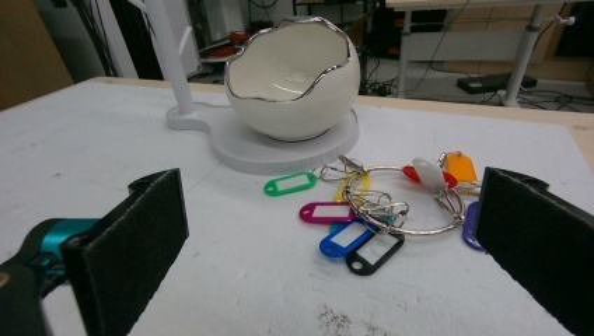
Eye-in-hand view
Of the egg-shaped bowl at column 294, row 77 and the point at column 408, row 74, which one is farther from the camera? the point at column 408, row 74
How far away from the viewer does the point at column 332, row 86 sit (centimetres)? roughly 26.2 centimeters
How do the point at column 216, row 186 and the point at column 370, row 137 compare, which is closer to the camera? the point at column 216, row 186
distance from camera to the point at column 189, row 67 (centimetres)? roughly 242.1 centimeters
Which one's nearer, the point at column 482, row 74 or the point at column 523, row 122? the point at column 523, row 122
